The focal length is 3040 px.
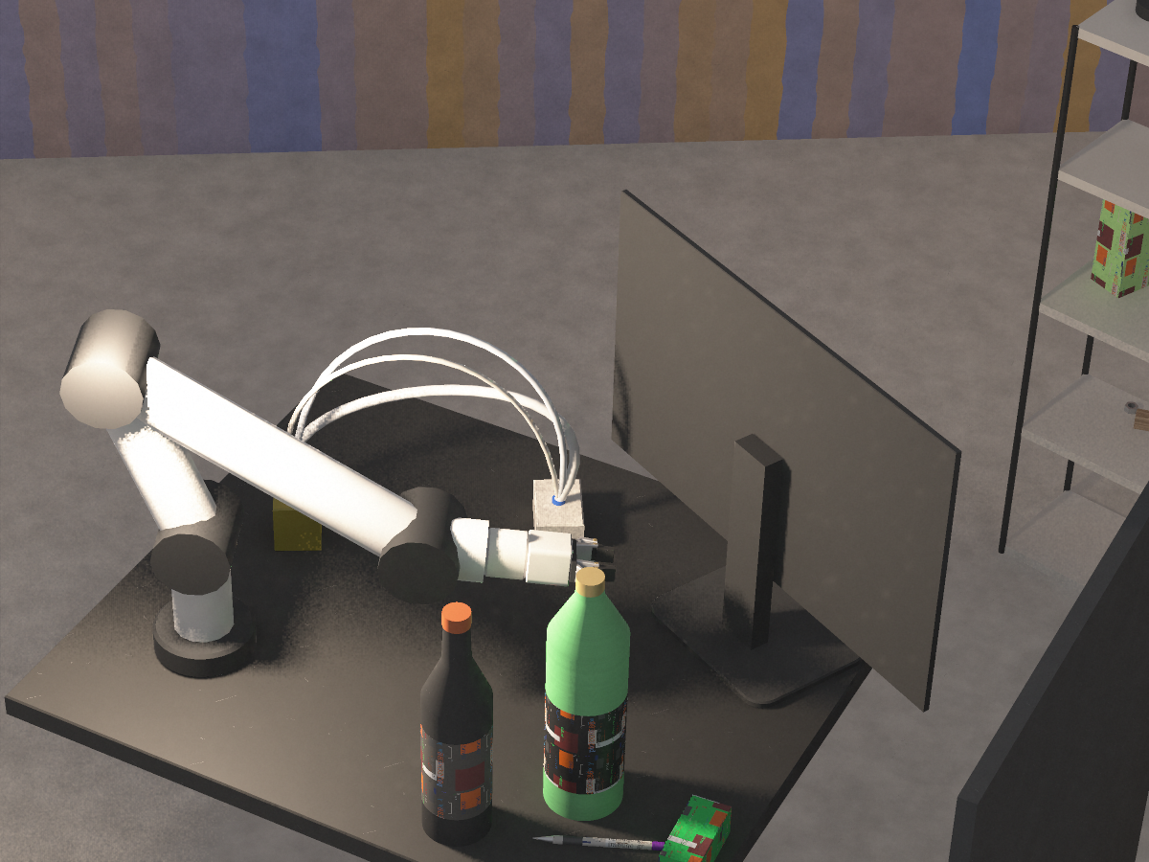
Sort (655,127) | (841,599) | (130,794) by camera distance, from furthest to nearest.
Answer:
1. (655,127)
2. (130,794)
3. (841,599)

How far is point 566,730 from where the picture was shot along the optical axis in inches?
126.86

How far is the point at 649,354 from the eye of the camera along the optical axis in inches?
138.62

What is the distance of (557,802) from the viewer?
129.69 inches

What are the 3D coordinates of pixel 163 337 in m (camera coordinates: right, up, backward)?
(-0.739, 0.168, -5.460)

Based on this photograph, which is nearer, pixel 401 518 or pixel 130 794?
pixel 401 518

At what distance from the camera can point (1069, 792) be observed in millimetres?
3193

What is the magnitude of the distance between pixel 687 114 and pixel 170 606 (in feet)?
8.839

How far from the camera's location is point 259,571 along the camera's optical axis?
3614mm

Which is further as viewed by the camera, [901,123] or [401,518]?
[901,123]

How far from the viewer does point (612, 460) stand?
5208 millimetres

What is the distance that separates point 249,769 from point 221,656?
0.159 metres

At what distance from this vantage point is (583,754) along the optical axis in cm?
323.6

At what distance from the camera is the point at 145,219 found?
5.757 m

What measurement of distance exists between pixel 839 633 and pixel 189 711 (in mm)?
735

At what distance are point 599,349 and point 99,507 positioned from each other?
964mm

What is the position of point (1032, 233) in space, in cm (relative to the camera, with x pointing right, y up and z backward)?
(87.3, 37.7, -578.9)
